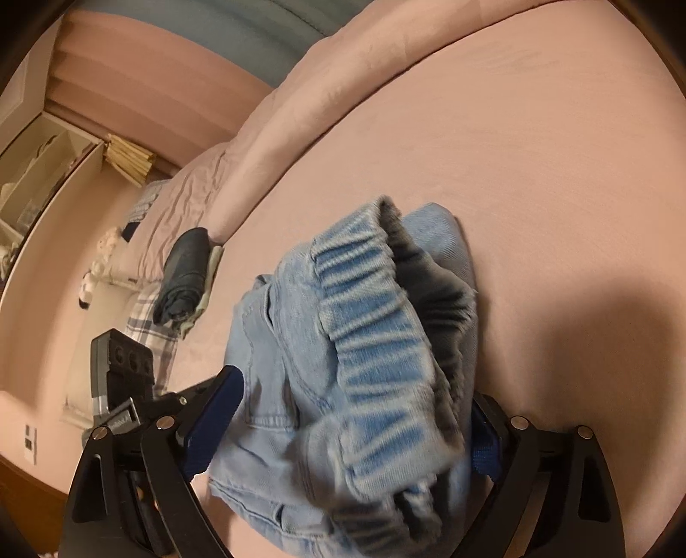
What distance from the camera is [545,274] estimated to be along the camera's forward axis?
0.257ft

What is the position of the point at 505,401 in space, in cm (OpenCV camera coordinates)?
(5.6, 3.8, 7.3)

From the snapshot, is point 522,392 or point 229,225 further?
point 229,225

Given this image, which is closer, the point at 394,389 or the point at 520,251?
the point at 394,389

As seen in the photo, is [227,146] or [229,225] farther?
[227,146]

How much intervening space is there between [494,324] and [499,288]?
0.015 m

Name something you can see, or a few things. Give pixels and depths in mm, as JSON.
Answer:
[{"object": "pants", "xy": [343, 365], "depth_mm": 73}]

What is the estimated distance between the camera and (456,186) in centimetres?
13.0

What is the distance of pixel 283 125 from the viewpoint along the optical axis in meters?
0.357

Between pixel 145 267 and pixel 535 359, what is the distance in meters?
1.089

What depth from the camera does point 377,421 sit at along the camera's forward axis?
6.2 centimetres

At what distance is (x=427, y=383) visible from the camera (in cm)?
6.0

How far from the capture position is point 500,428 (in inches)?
2.46

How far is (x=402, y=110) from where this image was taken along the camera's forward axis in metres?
0.213

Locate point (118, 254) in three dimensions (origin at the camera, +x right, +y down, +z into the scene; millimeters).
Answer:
(-1096, -185, 938)

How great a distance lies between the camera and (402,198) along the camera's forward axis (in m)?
0.162

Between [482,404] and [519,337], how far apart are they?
2.8cm

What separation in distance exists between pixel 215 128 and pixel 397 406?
57.44 inches
